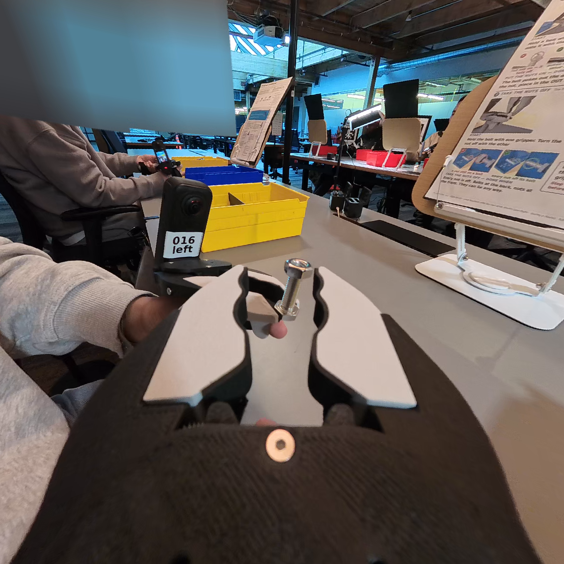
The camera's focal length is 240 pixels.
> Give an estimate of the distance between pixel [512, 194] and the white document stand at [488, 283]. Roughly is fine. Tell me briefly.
Around 17 centimetres.
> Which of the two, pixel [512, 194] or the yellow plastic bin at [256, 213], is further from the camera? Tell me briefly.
The yellow plastic bin at [256, 213] is farther.
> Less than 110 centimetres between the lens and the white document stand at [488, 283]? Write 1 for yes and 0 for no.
1
